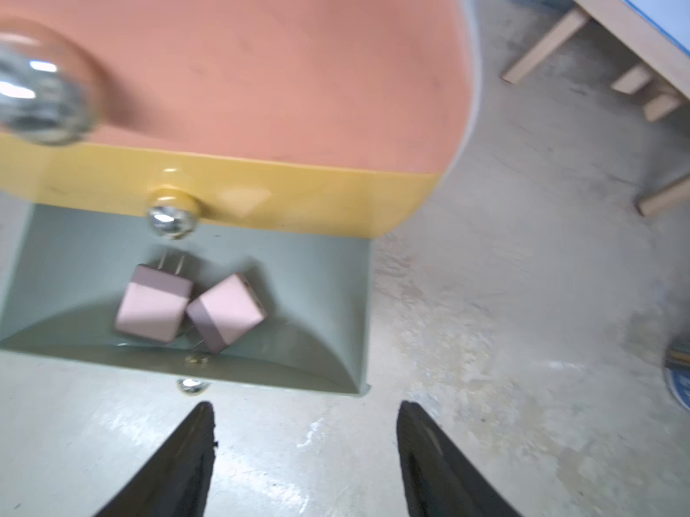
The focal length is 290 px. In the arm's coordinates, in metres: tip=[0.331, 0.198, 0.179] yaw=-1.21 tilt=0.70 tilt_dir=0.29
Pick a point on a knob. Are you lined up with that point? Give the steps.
Knob: pixel (32, 79)
Spot straight below the gripper: (297, 363)
Error right in the picture ≈ -0.069 m
Error up in the picture ≈ 0.080 m
Picture right, in the arm's axes = (cos(yaw), sin(yaw)) = (cos(-1.21), sin(-1.21)) = (0.353, -0.936)
Picture up, in the arm's axes = (-sin(yaw), cos(yaw)) = (0.936, 0.353)
Move = error right × picture right + error up × picture up = -0.069 × (0.353, -0.936) + 0.080 × (0.936, 0.353) = (0.051, 0.093) m
New position = tip + move = (0.331, 0.198) + (0.051, 0.093) = (0.382, 0.291) m
Length of the move = √(0.051² + 0.093²) = 0.106 m
Lined up (within 0.02 m)? 0.106 ≥ 0.02, so no
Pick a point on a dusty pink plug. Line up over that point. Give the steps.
Dusty pink plug: pixel (227, 309)
Spot straight below the gripper: (297, 363)
Error right in the picture ≈ -0.054 m
Error up in the picture ≈ 0.041 m
Picture right, in the arm's axes = (cos(yaw), sin(yaw)) = (cos(-1.21), sin(-1.21)) = (0.353, -0.936)
Picture up, in the arm's axes = (-sin(yaw), cos(yaw)) = (0.936, 0.353)
Move = error right × picture right + error up × picture up = -0.054 × (0.353, -0.936) + 0.041 × (0.936, 0.353) = (0.019, 0.065) m
New position = tip + move = (0.331, 0.198) + (0.019, 0.065) = (0.350, 0.263) m
Length of the move = √(0.019² + 0.065²) = 0.068 m
Lined up before the move (within 0.02 m)? 0.068 ≥ 0.02, so no
